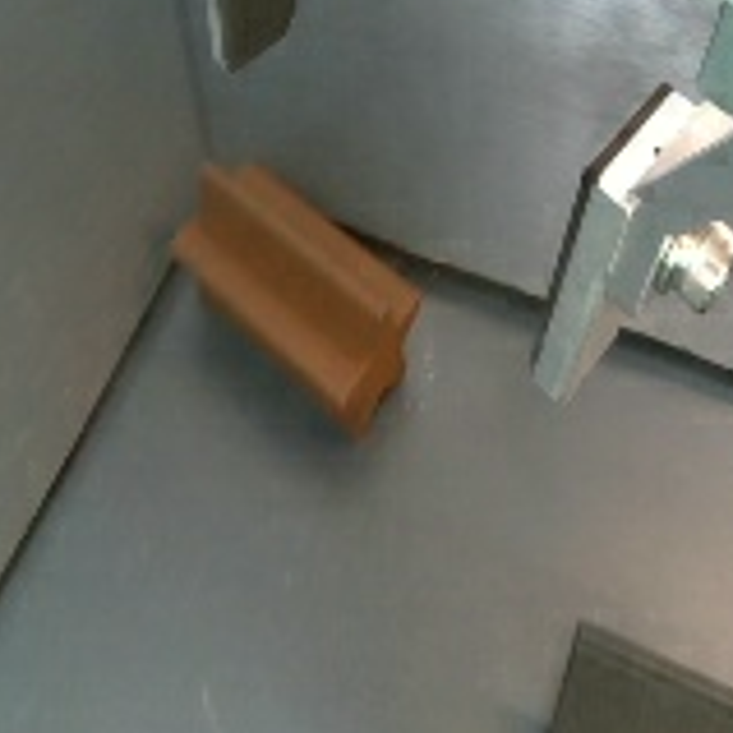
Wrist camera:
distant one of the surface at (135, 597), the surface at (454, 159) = the surface at (454, 159)
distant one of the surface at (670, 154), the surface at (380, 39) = the surface at (380, 39)
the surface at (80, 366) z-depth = 30.6 cm
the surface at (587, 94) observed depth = 32.0 cm
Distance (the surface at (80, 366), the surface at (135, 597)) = 7.9 cm
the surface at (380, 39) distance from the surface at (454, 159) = 5.6 cm
